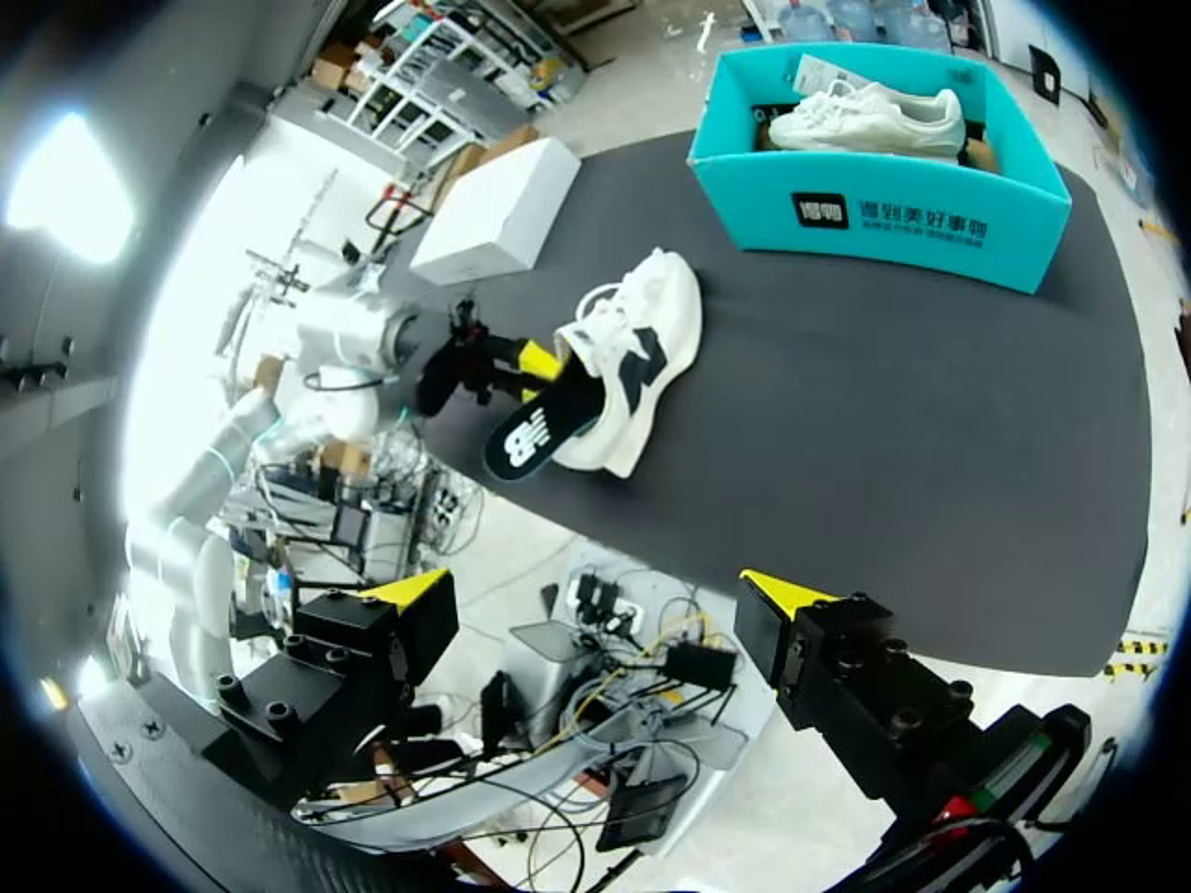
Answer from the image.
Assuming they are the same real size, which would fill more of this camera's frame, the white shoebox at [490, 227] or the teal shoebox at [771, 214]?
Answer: the teal shoebox
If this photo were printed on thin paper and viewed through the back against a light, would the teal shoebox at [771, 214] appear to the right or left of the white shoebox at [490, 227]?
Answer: left
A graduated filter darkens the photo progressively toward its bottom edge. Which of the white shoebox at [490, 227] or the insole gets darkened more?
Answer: the insole
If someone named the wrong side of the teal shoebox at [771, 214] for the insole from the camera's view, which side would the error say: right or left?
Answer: right
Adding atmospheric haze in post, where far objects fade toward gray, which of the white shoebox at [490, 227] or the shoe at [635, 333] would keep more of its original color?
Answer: the shoe
